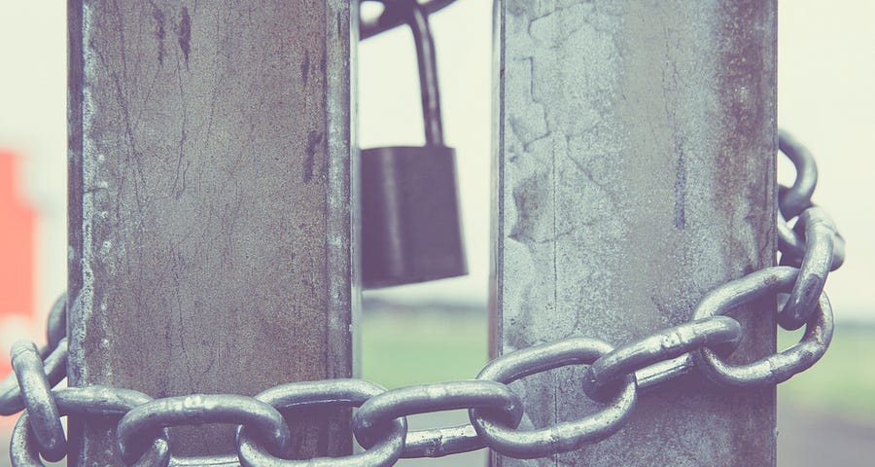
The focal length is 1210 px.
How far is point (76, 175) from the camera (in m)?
0.318
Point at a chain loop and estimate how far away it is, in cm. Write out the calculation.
Pixel: (437, 403)
Edge pixels: (353, 424), (520, 403)
Size in the image = sqrt((520 - 353)**2 + (424 - 403)**2) = 168 px
Actual size ~ 4.2 cm
Distance from the camera = focal length * actual size / size in the image = 1210 * 4.2 / 168 = 30.2 cm
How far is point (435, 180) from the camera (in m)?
0.414
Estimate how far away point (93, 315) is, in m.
0.316
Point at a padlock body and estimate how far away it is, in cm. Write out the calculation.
Pixel: (409, 216)
Edge pixels: (408, 147), (410, 283)
Size in the image = sqrt((410 - 408)**2 + (283 - 147)**2) = 136 px
Actual size ~ 4.5 cm
Distance from the camera = focal length * actual size / size in the image = 1210 * 4.5 / 136 = 40.0 cm
